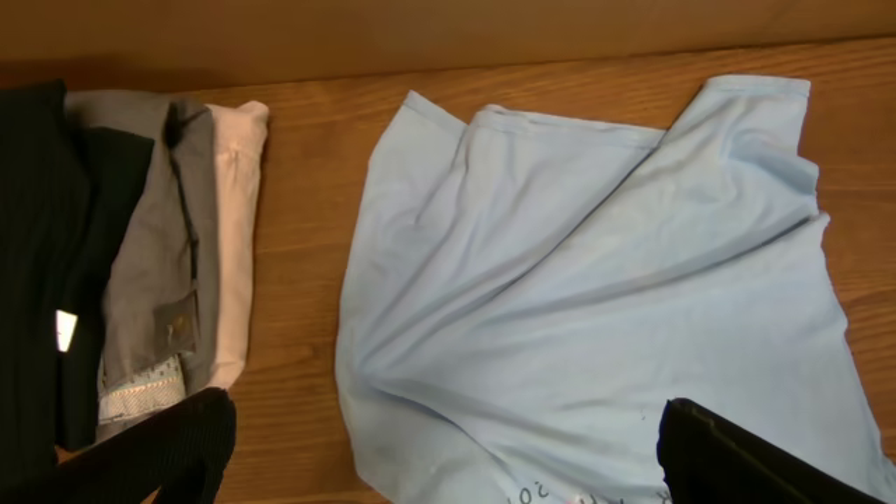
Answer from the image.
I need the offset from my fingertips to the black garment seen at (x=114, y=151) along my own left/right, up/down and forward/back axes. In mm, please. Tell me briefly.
Roughly 220 mm left, 2 mm up and 224 mm forward.

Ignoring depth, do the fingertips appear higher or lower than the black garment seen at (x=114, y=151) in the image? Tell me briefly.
The fingertips are lower in the image.

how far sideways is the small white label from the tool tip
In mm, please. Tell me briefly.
238 mm left, approximately.

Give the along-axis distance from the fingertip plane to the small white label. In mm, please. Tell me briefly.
Still 162 mm.

